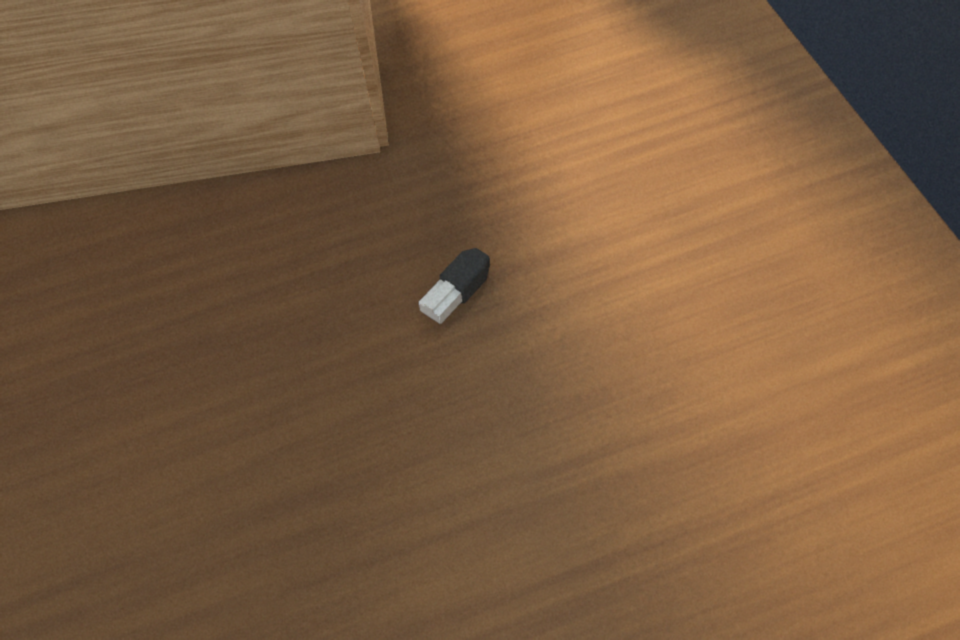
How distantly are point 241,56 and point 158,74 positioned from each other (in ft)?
0.119

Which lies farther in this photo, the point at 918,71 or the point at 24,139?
the point at 918,71

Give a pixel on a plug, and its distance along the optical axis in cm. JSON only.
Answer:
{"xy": [456, 284], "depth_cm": 42.5}

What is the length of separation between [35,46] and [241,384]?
0.160 metres

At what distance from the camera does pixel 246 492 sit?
0.396 metres

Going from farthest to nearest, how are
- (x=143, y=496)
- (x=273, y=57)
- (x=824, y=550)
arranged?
(x=273, y=57), (x=143, y=496), (x=824, y=550)

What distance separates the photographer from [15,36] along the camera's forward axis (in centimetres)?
39.4

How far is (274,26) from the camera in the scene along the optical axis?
16.10 inches

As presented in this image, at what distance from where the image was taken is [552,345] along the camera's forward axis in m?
0.423

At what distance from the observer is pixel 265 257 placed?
456 mm

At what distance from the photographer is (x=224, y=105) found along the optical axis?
0.442m

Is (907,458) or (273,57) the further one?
(273,57)

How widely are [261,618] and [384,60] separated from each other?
0.951ft

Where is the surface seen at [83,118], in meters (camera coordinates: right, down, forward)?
(-0.174, -0.089, 0.436)

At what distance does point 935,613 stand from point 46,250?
407 millimetres

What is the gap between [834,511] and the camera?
37.7cm

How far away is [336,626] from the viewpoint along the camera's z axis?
0.366 m

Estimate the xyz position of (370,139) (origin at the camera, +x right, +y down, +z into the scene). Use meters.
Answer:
(-0.052, -0.086, 0.474)
